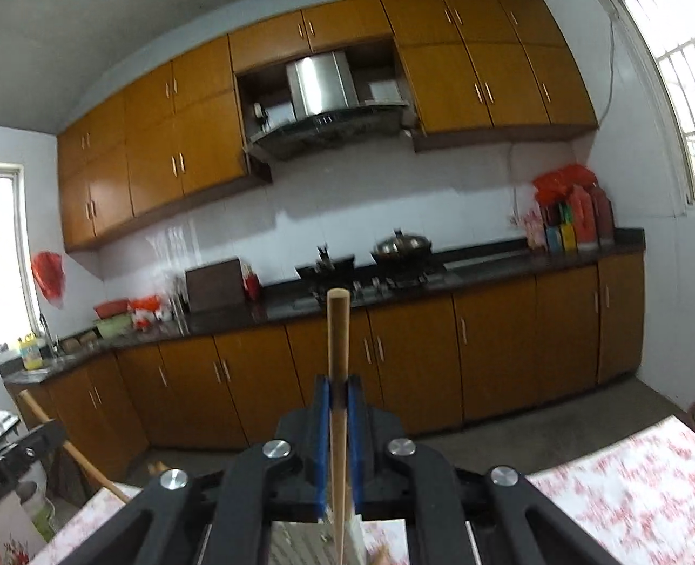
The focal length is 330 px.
In three-dimensional space, how far apart are pixel x=524, y=364 and pixel x=264, y=106?
(1) 2.12 m
(2) 3.22 m
(3) 1.40 m
(4) 0.92 m
=> 1
In three-dimensional space, how far apart are pixel x=205, y=468 and pixel x=288, y=445?
(1) 1.02 m
(2) 1.91 m
=> 2
In three-dimensional space, how far apart are pixel x=164, y=168 and pixel x=241, y=423?
(1) 1.50 m
(2) 0.92 m
=> 1
Camera-wise, pixel x=164, y=168 or pixel x=264, y=106, which is closer?
(1) pixel x=264, y=106
(2) pixel x=164, y=168
=> 2
Pixel x=205, y=468 is how far from the camera?
(1) 1.52 m
(2) 2.13 m
=> 1
Estimate the distance from the camera to pixel x=524, y=364.
(1) 6.67 m
(2) 1.41 m
(3) 3.07 m
=> 2
Say the depth of pixel x=288, y=445.
(1) 0.08 m
(2) 0.02 m
(3) 0.14 m
(4) 0.04 m
=> 1
In this photo, does pixel x=105, y=394 lie less than 0.72 m from the point the shot was taken from?
(1) Yes
(2) No
=> 2
